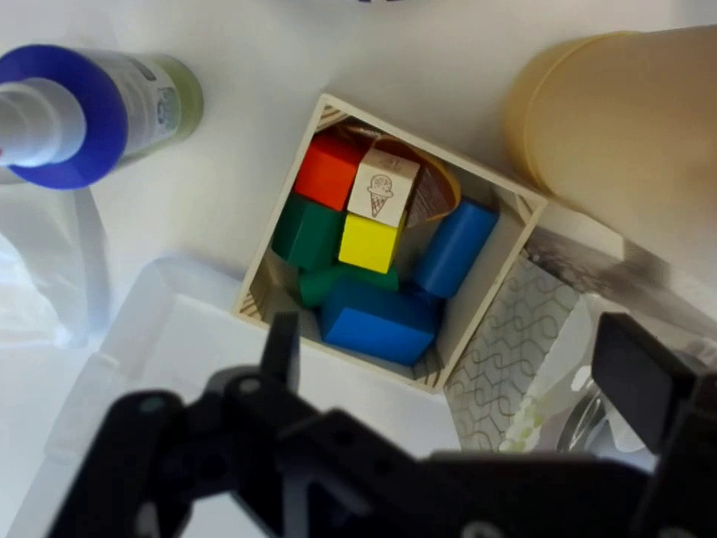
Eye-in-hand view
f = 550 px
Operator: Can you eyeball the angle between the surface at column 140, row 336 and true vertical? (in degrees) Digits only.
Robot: 16
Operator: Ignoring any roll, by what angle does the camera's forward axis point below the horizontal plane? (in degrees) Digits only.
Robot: 69
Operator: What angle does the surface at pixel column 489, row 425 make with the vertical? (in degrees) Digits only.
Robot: 8
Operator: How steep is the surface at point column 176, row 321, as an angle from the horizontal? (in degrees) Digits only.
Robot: 3
